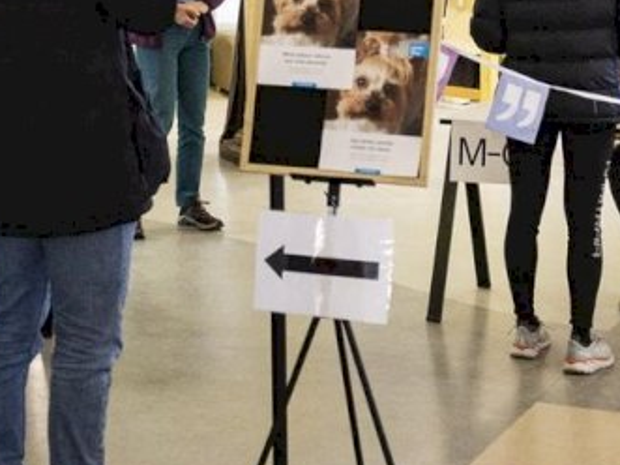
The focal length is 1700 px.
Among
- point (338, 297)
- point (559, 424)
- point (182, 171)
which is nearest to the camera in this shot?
point (338, 297)

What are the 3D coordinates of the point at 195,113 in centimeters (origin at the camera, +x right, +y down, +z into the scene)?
(-52, -54, 782)

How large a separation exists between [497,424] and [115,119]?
6.01ft

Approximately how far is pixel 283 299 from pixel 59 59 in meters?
0.68

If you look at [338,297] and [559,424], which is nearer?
[338,297]

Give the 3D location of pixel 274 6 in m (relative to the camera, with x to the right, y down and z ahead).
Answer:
(-0.08, -0.49, 3.67)

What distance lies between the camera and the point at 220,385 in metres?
5.37

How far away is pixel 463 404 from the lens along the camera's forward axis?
513 centimetres

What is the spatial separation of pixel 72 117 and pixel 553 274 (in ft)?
12.1

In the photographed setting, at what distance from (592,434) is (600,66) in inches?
46.6

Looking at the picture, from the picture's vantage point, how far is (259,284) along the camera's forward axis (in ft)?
11.7

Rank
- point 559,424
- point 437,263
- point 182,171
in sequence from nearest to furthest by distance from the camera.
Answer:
point 559,424
point 437,263
point 182,171

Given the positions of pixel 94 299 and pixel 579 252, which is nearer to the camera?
pixel 94 299

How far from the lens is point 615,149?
20.6 feet

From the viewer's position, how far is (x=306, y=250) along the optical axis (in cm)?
354

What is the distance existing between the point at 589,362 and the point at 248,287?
173cm

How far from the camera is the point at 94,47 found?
355 centimetres

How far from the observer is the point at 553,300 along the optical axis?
21.2ft

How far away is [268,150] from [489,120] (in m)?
1.68

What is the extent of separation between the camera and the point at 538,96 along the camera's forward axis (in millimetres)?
5216

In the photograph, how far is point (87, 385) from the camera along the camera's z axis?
12.3 feet

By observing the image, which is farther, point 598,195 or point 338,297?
point 598,195

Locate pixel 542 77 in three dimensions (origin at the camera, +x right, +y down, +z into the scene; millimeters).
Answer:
(726, -483, 5291)
